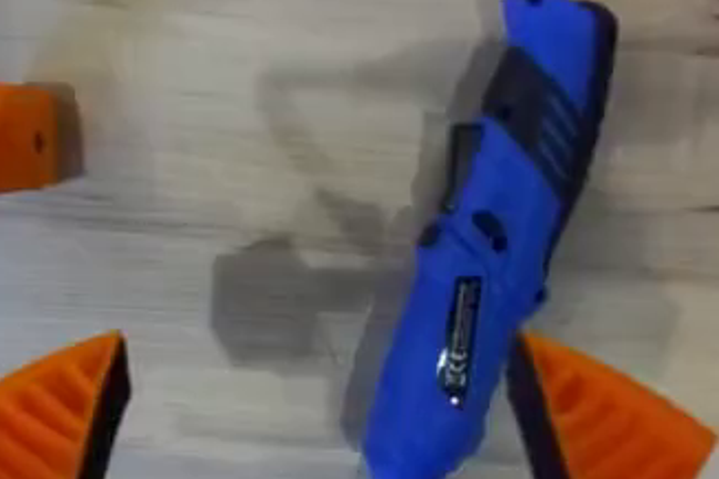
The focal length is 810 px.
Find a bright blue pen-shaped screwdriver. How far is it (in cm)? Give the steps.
Pixel: (481, 272)
Endpoints: (418, 244), (546, 284)
Size in pixels = sqrt((546 - 418)^2 + (284 - 244)^2) = 134 px
Physical size: about 5.1 cm
Distance = focal length * physical size / size in pixels = 810 * 5.1 / 134 = 30.8 cm
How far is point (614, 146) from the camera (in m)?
0.33
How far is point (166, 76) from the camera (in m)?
0.33
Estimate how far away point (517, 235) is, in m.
0.30
